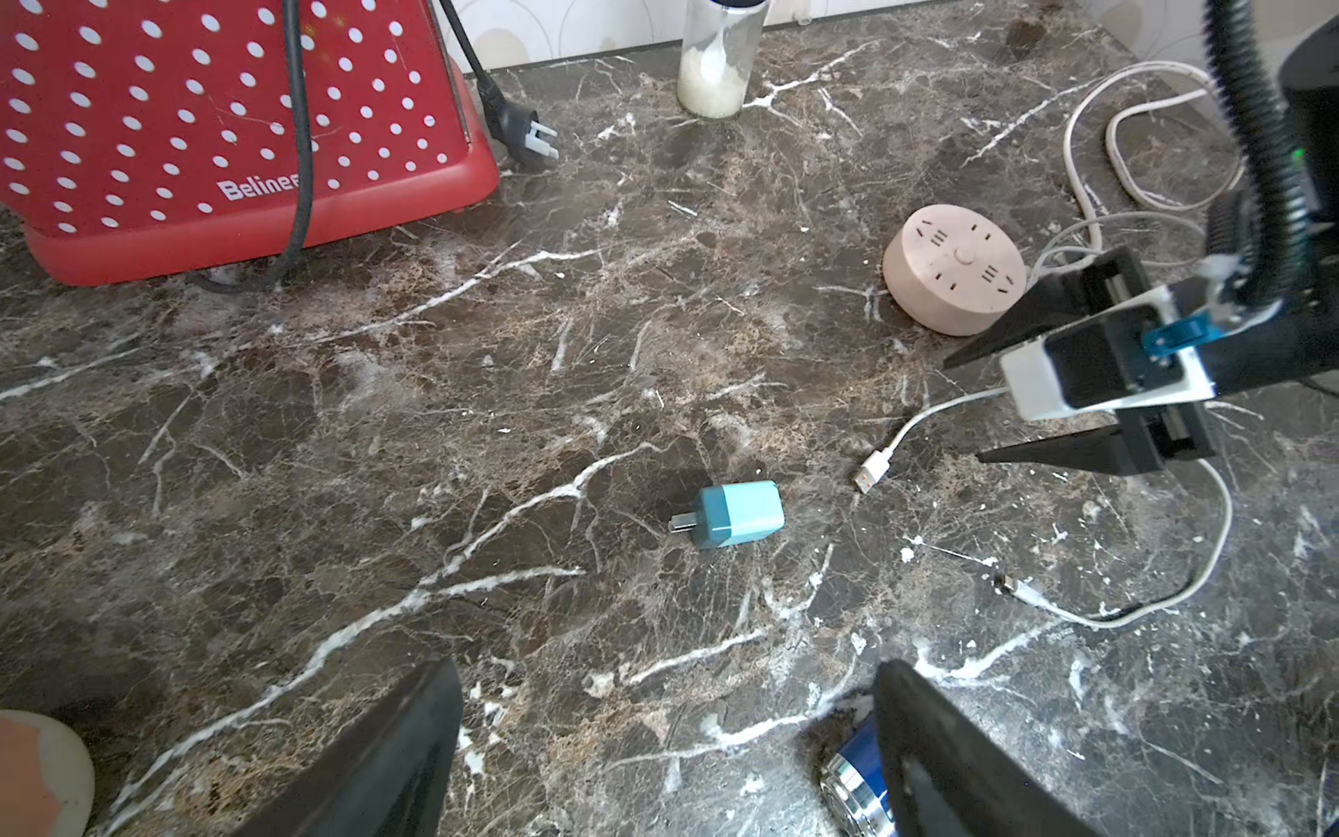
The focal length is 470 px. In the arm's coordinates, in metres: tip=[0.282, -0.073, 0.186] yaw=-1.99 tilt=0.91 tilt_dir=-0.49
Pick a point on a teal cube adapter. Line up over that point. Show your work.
Teal cube adapter: at (736, 513)
Spot straight below the gripper: (633, 661)
Offset right in the picture ≈ 0.052 m
Offset up in the picture ≈ 0.068 m
Picture right, in the arm's axes = (cos(yaw), sin(yaw)) = (cos(-1.99), sin(-1.99)) = (-0.407, -0.913)
Picture up, in the arm's axes = (-sin(yaw), cos(yaw)) = (0.913, -0.407)
Move = offset right · picture right + offset up · picture up = 0.052 · (-0.407, -0.913) + 0.068 · (0.913, -0.407) = (0.041, -0.075) m
Goal = tip + move = (0.282, -0.073) + (0.041, -0.075) = (0.323, -0.148) m
Distance to move = √(0.041² + (-0.075)²) = 0.085 m
Lined up to begin with (within 0.02 m)? 0.085 ≥ 0.02, so no
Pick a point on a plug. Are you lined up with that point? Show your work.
Plug: at (513, 123)
Spot straight below the gripper: (633, 661)
Offset right in the picture ≈ -0.103 m
Offset up in the picture ≈ 0.347 m
Picture right, in the arm's axes = (cos(yaw), sin(yaw)) = (cos(-1.99), sin(-1.99)) = (-0.407, -0.913)
Picture up, in the arm's axes = (-sin(yaw), cos(yaw)) = (0.913, -0.407)
Move = offset right · picture right + offset up · picture up = -0.103 · (-0.407, -0.913) + 0.347 · (0.913, -0.407) = (0.359, -0.047) m
Goal = tip + move = (0.282, -0.073) + (0.359, -0.047) = (0.641, -0.120) m
Distance to move = √(0.359² + (-0.047)²) = 0.362 m
Lined up (within 0.02 m)? 0.362 ≥ 0.02, so no
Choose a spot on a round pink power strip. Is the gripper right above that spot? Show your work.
Round pink power strip: at (955, 274)
Spot straight below the gripper: (633, 661)
Offset right in the picture ≈ 0.236 m
Offset up in the picture ≈ 0.247 m
Picture right, in the arm's axes = (cos(yaw), sin(yaw)) = (cos(-1.99), sin(-1.99)) = (-0.407, -0.913)
Picture up, in the arm's axes = (-sin(yaw), cos(yaw)) = (0.913, -0.407)
Move = offset right · picture right + offset up · picture up = 0.236 · (-0.407, -0.913) + 0.247 · (0.913, -0.407) = (0.129, -0.316) m
Goal = tip + move = (0.282, -0.073) + (0.129, -0.316) = (0.411, -0.389) m
Distance to move = √(0.129² + (-0.316)²) = 0.341 m
Lined up (within 0.02 m)? 0.341 ≥ 0.02, so no
